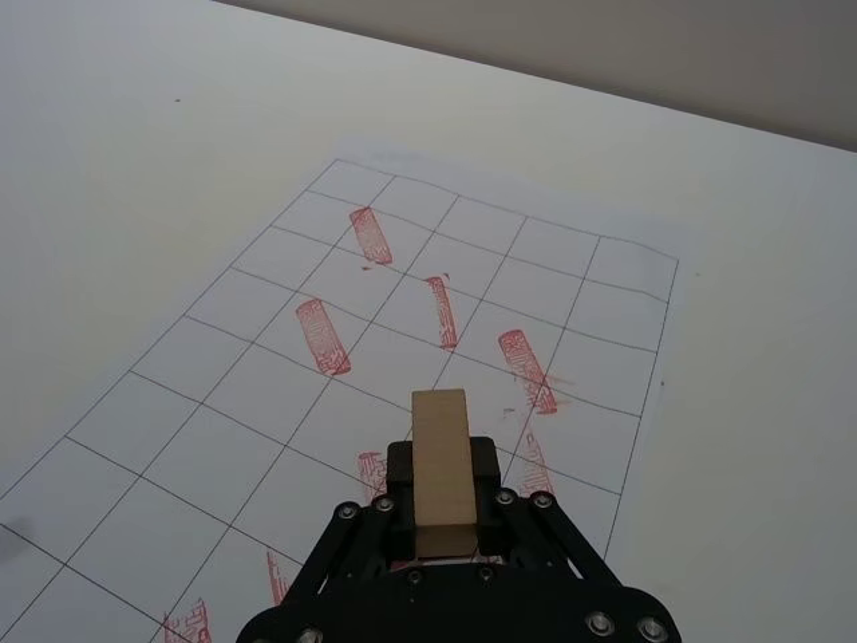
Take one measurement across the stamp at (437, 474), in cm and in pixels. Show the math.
Actual span ~ 1.8 cm
Edges: (411, 476), (474, 473)
Span in pixels = sqrt((474 - 411)**2 + (476 - 473)**2) = 63 px
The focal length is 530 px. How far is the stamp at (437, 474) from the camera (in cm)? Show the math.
Depth = focal length * actual span / span in pixels = 530 * 1.8 / 63 = 15.1 cm
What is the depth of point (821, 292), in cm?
21.9
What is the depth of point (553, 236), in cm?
24.4
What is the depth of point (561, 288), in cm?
22.7
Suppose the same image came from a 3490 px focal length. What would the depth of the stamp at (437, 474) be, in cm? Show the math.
Depth = focal length * actual span / span in pixels = 3490 * 1.8 / 63 = 99.7 cm
